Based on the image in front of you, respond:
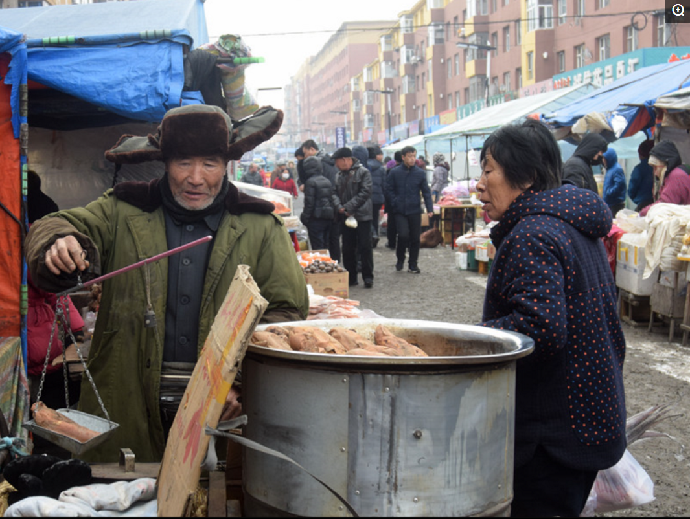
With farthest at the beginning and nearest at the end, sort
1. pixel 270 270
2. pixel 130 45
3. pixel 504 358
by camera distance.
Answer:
pixel 130 45 → pixel 270 270 → pixel 504 358

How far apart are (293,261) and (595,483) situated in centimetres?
154

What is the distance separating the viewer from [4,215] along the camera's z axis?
13.8 feet

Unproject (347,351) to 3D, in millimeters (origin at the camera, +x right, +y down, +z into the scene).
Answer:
(7, 264, 2082)

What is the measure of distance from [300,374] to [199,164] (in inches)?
48.0

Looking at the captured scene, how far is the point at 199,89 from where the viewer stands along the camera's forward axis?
6.64 metres

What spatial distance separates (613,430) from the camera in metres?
2.29

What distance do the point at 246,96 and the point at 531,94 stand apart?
30313mm

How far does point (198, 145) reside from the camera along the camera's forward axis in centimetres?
272

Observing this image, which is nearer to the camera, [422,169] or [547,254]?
[547,254]

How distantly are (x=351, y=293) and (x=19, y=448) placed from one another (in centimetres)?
813

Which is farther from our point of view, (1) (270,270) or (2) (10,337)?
(2) (10,337)

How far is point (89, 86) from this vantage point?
5.57 m

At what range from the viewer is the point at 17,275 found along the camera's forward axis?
4.27m

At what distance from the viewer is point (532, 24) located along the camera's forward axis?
3997 cm

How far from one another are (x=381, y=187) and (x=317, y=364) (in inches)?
530

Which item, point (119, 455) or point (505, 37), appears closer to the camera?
point (119, 455)

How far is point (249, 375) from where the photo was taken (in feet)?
6.52

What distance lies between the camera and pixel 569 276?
2.23m

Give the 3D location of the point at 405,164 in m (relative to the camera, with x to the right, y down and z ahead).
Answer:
(1.01, -1.59, 12.14)

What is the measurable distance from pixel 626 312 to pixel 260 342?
7.74 metres

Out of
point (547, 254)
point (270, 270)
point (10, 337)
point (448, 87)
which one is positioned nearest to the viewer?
point (547, 254)

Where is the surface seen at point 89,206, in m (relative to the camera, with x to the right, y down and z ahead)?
(-0.97, -0.20, 2.76)
